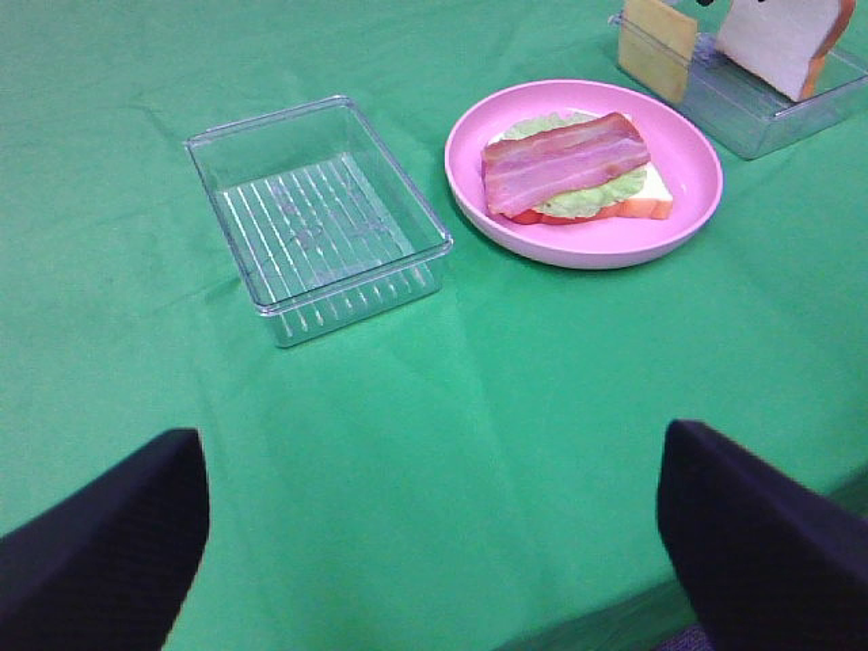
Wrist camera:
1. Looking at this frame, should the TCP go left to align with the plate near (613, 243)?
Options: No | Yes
No
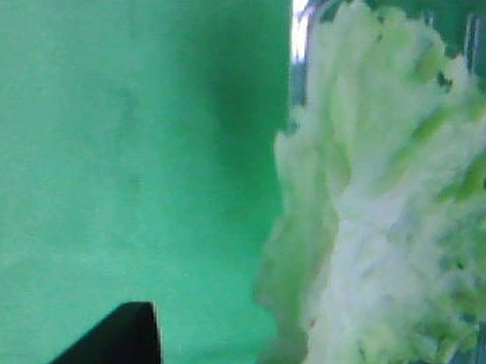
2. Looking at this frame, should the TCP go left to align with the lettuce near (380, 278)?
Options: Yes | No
No
